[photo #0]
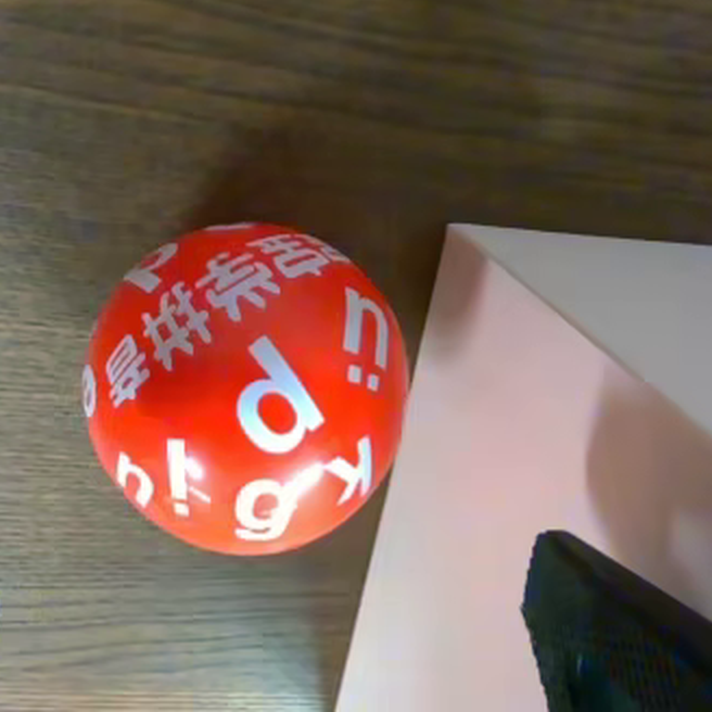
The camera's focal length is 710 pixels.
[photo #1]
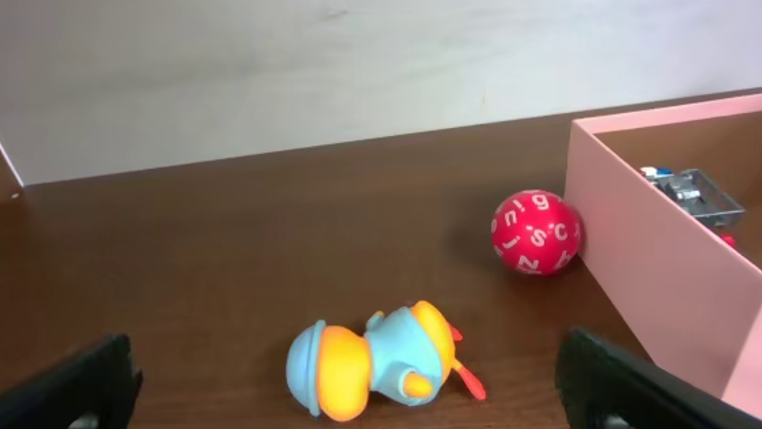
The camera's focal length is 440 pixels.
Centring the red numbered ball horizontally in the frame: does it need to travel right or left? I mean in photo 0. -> right
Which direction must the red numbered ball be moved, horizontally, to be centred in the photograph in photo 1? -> left
